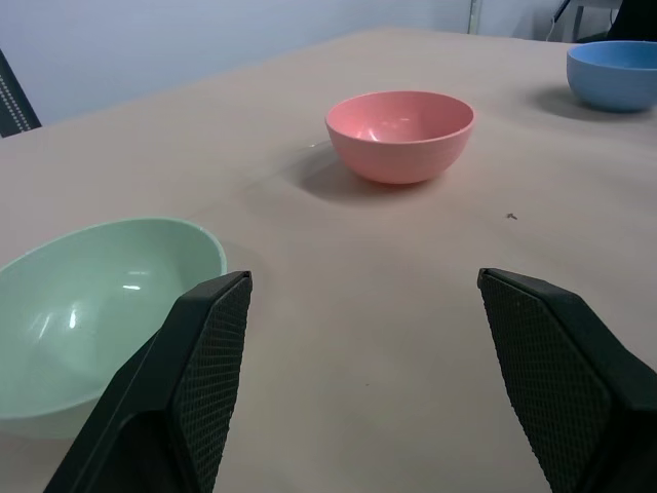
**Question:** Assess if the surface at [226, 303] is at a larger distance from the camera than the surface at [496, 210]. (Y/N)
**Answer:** N

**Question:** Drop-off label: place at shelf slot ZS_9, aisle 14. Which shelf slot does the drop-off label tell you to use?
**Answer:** Slot ZS_9

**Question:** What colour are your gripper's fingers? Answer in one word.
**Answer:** Black

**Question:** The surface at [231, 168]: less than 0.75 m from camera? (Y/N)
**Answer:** Y

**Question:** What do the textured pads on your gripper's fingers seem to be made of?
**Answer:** Rubber or plastic

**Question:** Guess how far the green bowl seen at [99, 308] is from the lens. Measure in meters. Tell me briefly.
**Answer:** I'd say 0.248 m.

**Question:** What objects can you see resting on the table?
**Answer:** Green, pink and blue bowls

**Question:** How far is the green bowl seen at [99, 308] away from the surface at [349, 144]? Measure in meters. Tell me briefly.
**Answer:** I get 0.213 m.

